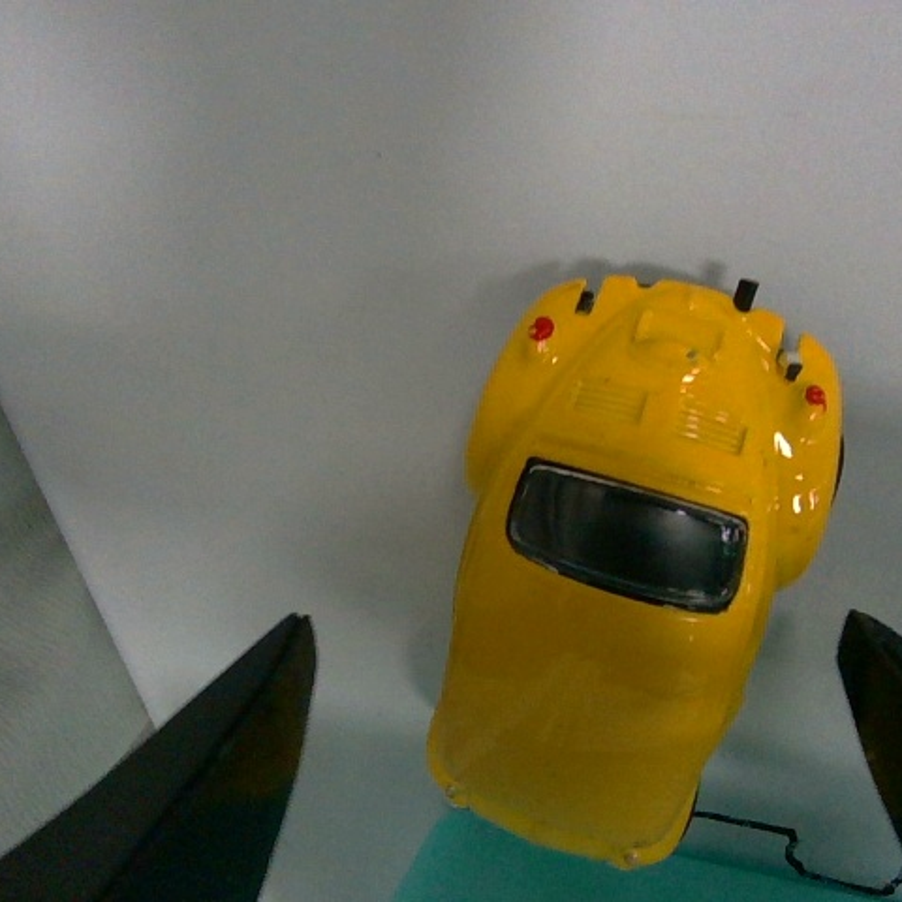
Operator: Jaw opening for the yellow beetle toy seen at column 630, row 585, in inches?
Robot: 1.4 inches
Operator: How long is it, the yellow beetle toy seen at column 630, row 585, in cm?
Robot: 8.1 centimeters
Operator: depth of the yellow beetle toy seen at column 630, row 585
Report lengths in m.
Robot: 0.084 meters
